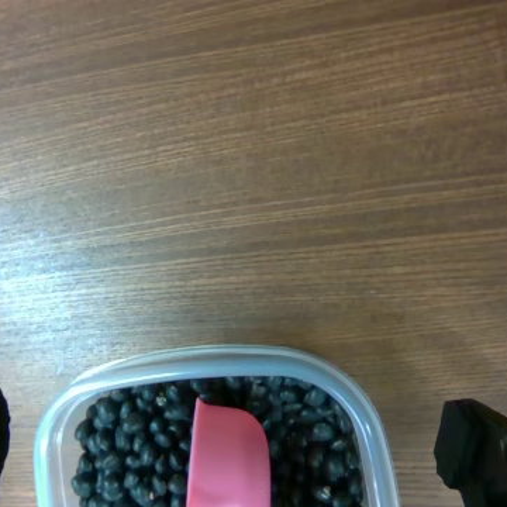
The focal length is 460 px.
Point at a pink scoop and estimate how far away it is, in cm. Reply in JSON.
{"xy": [230, 448], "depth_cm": 19.5}
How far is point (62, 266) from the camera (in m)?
0.297
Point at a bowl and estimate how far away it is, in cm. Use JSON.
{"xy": [209, 361], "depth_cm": 19.8}
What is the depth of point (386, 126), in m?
0.249
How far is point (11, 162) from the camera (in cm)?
31.0
